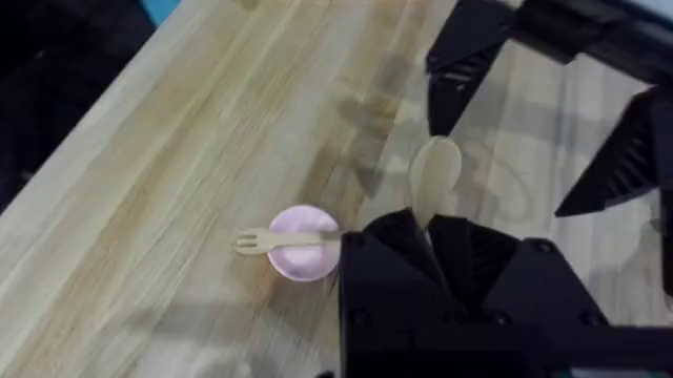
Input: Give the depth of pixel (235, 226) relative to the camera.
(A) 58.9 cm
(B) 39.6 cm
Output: B
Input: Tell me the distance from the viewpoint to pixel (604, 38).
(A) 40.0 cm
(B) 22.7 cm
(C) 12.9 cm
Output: B
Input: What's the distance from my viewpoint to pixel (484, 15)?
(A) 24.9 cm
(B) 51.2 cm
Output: A
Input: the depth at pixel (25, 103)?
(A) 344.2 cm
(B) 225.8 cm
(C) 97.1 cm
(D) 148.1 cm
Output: C
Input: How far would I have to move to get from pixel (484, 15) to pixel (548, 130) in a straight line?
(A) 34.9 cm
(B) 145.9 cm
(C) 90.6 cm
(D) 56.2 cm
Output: A
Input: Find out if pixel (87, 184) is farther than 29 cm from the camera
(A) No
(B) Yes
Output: B
